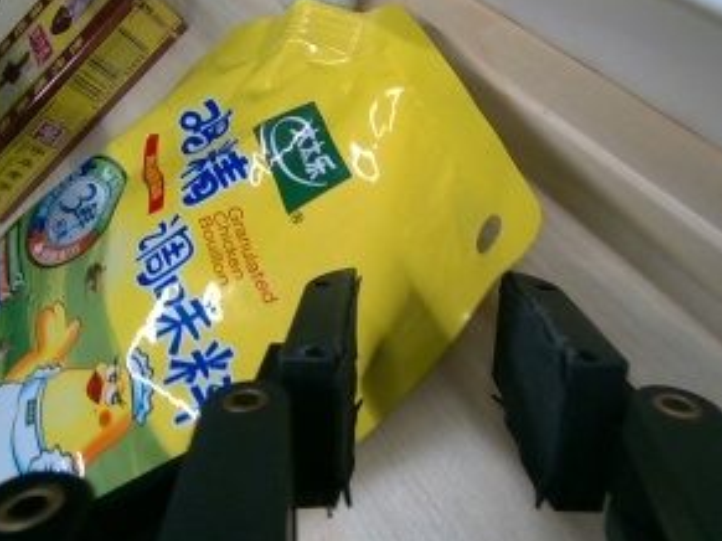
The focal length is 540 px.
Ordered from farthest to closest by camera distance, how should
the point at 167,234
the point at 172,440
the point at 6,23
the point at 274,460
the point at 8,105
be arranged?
the point at 6,23 → the point at 8,105 → the point at 167,234 → the point at 172,440 → the point at 274,460

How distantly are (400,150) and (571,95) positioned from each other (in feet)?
0.157

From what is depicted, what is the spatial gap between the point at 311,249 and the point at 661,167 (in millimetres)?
81

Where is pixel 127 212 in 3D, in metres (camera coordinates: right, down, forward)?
(-0.072, -0.018, 0.168)

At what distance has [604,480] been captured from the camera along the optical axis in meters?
0.072

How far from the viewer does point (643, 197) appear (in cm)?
11.5

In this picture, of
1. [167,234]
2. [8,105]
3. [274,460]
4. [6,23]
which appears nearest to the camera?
[274,460]

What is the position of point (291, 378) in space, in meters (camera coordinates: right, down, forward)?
(-0.009, 0.014, 0.071)

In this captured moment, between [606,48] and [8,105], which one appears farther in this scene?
[8,105]

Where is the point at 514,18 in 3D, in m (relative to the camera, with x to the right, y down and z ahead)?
(0.040, -0.065, 0.138)

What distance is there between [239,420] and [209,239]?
0.289 ft

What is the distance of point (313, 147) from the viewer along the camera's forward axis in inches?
5.66

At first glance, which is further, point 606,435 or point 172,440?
point 172,440

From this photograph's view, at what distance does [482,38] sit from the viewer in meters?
0.149

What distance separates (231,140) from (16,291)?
9.0 centimetres

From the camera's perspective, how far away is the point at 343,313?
0.270 feet

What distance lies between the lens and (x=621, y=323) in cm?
11.0

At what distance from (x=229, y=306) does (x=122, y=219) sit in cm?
5.7

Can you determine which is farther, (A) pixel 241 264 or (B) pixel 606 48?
(A) pixel 241 264

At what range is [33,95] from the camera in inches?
8.35

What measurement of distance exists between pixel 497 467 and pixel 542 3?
9.9 centimetres

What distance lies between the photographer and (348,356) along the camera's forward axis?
7.6 centimetres

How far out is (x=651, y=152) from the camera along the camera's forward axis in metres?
0.117
